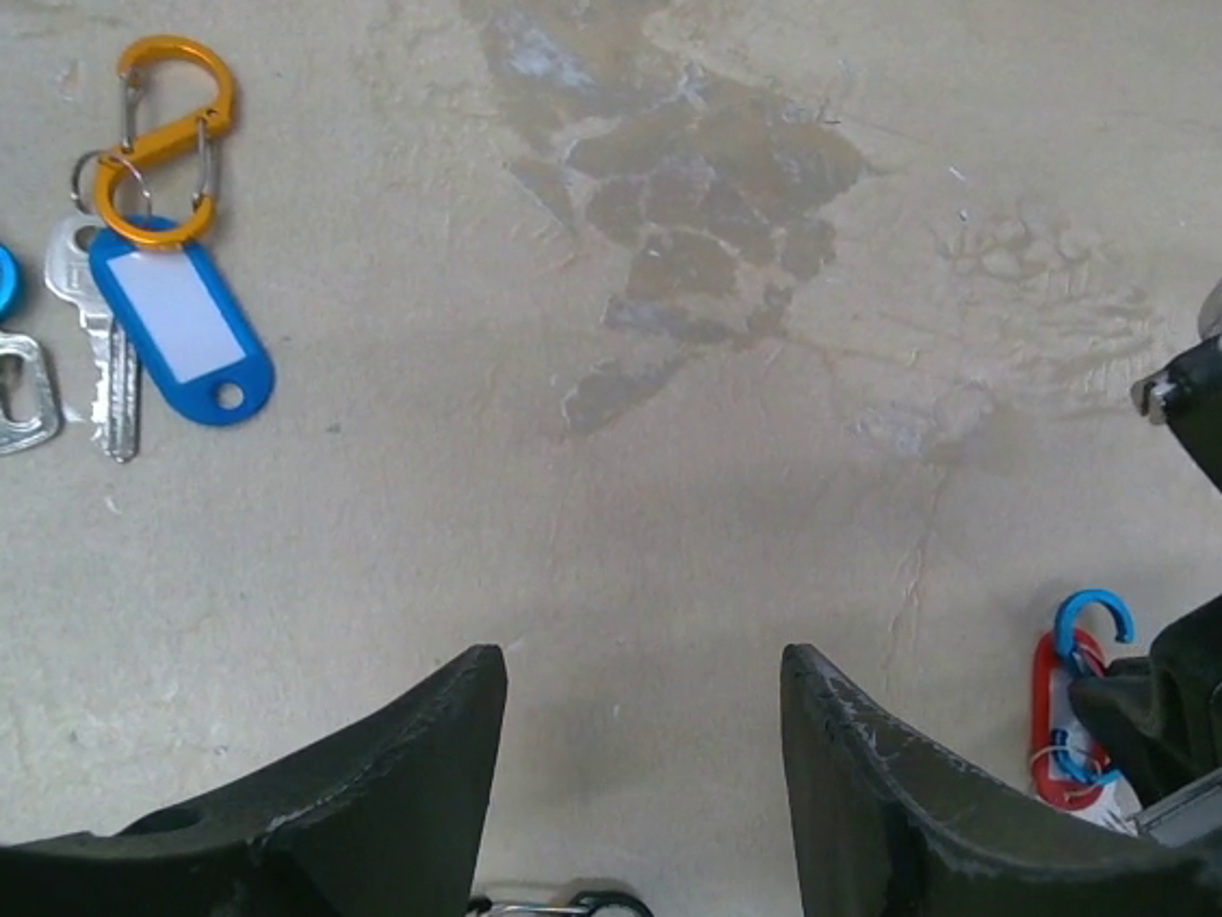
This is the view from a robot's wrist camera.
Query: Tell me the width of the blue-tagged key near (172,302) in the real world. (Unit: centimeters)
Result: Roughly 2 centimeters.
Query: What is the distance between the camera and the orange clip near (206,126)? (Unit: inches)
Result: Roughly 7 inches.
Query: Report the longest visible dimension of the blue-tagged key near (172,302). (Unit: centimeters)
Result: Roughly 4 centimeters.
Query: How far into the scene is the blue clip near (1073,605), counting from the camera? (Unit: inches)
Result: Roughly 9 inches.
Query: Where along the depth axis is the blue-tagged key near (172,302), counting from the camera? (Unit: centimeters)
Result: Roughly 18 centimeters.
